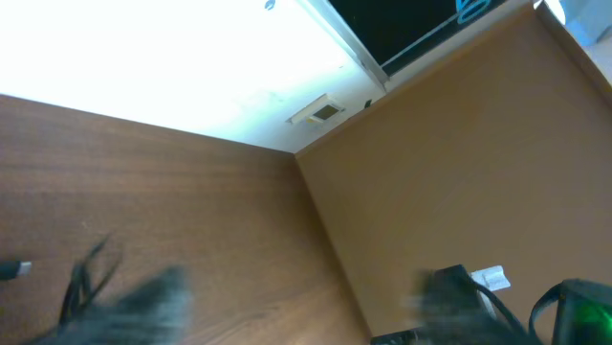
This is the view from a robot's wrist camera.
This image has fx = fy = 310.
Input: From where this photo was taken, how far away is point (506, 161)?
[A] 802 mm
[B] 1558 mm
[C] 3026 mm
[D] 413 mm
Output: A
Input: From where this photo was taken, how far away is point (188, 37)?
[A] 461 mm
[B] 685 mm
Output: A
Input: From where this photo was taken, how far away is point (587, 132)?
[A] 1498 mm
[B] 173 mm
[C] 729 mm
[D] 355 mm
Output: C
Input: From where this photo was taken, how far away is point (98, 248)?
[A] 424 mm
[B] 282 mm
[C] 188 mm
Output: A
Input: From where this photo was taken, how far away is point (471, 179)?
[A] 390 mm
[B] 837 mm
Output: B
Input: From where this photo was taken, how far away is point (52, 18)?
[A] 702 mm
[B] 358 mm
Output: B
